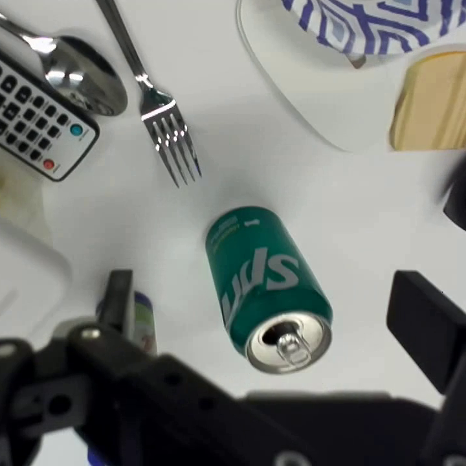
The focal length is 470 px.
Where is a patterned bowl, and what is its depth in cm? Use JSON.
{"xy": [361, 26], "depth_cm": 29.2}
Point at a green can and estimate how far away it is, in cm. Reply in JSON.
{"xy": [277, 314], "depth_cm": 27.2}
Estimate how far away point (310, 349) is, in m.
0.291
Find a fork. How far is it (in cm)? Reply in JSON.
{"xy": [162, 118], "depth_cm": 31.6}
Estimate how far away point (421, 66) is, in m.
0.320
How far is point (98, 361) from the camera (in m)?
0.105
